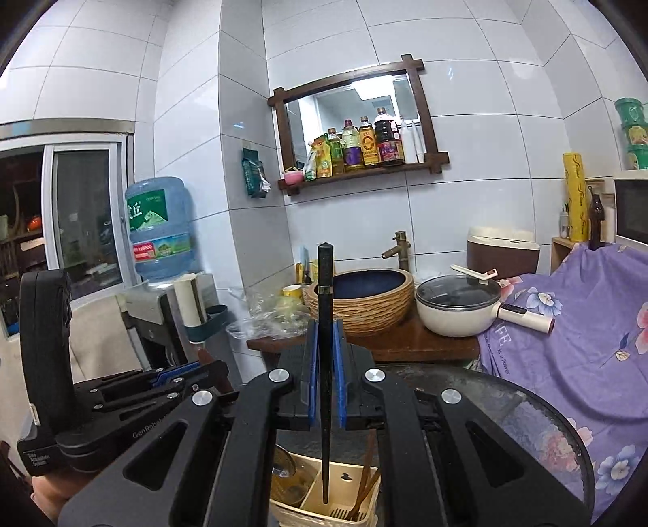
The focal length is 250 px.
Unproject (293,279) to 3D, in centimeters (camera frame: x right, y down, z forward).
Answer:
(-15.1, 8.8, 123.9)

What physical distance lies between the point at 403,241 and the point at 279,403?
961mm

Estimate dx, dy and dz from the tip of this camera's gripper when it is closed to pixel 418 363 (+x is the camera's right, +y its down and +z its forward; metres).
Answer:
(0.247, 0.232, 0.453)

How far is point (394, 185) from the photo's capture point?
1.01 metres

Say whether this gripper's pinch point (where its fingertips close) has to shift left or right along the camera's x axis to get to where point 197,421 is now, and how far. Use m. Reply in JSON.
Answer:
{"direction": "left", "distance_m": 0.036}

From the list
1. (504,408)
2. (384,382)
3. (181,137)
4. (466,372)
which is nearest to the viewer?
(384,382)

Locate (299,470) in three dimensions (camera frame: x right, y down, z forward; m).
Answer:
(-0.027, 0.239, 0.210)

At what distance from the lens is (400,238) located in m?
0.96

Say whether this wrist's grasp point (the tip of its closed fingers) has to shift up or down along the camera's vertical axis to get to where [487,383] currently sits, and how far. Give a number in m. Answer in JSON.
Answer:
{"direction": "down", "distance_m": 0.240}

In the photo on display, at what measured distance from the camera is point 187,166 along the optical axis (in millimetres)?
884

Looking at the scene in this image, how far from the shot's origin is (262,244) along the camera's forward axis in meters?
1.03

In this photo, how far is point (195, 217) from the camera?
0.92 m

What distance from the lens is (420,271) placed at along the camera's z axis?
1045 mm

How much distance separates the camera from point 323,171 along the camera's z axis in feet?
3.32

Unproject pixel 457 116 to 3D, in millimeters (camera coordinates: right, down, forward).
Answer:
(579, -623, 828)

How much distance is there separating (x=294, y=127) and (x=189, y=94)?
1.825ft

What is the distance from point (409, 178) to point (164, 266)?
1042 millimetres

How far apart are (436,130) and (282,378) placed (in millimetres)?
1120

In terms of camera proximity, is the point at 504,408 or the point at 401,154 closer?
the point at 504,408

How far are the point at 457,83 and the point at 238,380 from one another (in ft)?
5.56

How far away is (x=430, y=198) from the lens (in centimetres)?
96.5

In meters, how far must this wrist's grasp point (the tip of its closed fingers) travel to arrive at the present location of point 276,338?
0.79

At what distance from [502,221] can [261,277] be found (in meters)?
1.06

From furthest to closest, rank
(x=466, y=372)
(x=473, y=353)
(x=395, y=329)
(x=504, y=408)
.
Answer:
(x=395, y=329) → (x=473, y=353) → (x=466, y=372) → (x=504, y=408)

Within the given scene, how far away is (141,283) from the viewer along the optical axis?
932 mm

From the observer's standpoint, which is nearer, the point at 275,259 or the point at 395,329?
the point at 395,329

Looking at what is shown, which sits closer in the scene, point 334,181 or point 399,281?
point 399,281
